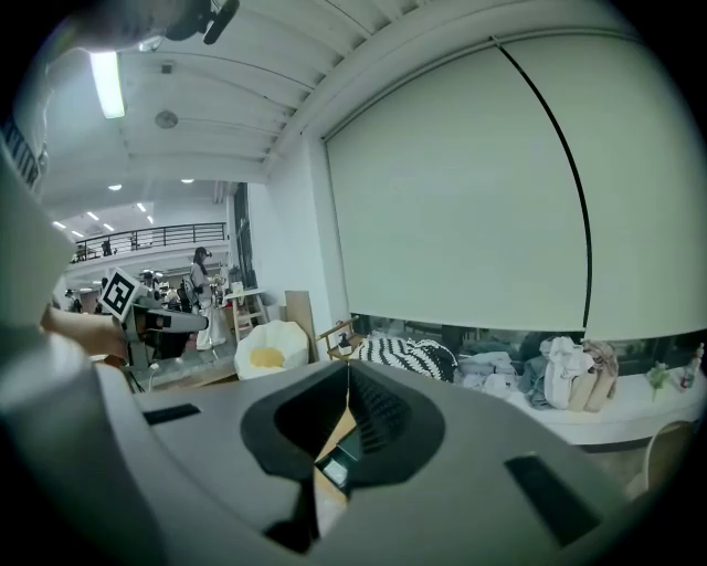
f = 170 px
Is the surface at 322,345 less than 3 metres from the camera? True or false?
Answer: True.
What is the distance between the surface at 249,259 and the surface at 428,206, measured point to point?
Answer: My estimate is 4.67 metres.
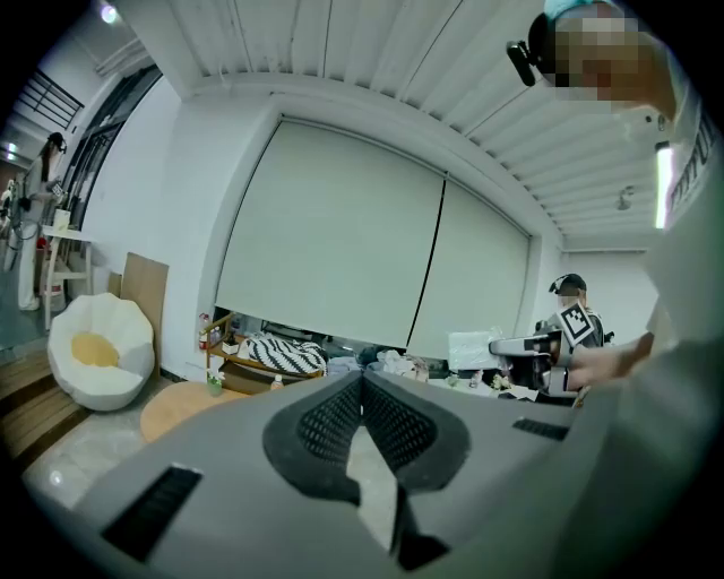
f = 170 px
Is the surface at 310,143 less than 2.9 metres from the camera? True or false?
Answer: True.
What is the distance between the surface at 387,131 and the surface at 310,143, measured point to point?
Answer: My estimate is 0.71 metres.
